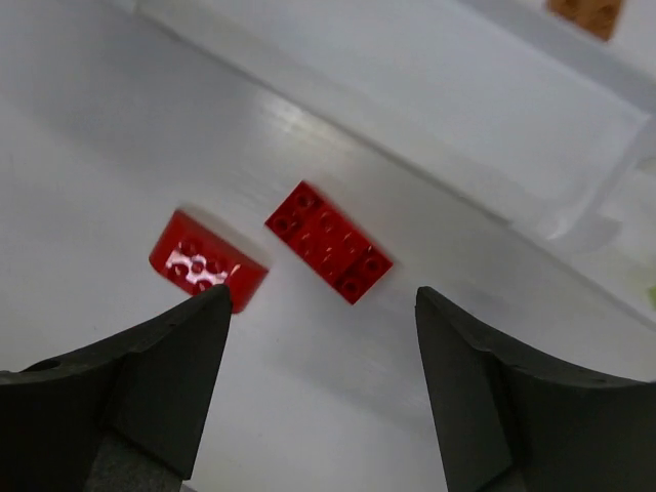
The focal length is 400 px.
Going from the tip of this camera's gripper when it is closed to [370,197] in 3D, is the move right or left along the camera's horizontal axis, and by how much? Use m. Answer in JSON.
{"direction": "right", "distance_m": 0.024}

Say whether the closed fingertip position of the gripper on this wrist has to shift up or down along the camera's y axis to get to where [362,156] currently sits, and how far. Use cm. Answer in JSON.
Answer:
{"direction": "up", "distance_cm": 6.5}

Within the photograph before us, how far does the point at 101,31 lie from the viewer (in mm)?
214

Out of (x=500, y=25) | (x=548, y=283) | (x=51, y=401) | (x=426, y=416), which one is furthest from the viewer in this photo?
(x=426, y=416)

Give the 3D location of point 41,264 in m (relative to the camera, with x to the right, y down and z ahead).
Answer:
(-0.181, 0.013, 0.244)

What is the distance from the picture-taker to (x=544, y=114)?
201 mm

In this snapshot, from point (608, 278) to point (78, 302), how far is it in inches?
12.13

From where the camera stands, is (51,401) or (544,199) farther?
(544,199)

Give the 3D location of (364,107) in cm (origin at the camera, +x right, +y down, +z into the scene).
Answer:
(1.4, -7.0, 20.8)

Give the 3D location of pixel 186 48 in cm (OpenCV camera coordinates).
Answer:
(-8.0, -10.3, 21.1)

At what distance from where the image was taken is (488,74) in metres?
0.200

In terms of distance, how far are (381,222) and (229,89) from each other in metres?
0.109

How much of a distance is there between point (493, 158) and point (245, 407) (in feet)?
0.674

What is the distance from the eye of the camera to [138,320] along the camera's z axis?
245 mm

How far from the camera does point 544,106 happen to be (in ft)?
0.658

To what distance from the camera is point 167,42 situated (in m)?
0.212

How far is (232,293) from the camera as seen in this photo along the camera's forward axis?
8.82 inches

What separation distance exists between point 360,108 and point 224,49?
0.253 feet

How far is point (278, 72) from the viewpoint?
208mm

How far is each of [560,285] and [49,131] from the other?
0.983 feet

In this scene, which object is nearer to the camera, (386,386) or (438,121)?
(438,121)

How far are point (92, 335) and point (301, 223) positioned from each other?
0.157 meters

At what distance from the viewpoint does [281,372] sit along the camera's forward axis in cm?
24.3

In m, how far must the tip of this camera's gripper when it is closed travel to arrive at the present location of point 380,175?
0.091

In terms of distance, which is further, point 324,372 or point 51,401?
point 324,372

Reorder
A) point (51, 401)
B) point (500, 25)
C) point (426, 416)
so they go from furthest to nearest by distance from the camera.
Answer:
1. point (426, 416)
2. point (500, 25)
3. point (51, 401)

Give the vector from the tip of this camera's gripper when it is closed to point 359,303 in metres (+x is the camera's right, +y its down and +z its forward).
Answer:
(0.018, 0.016, 0.081)
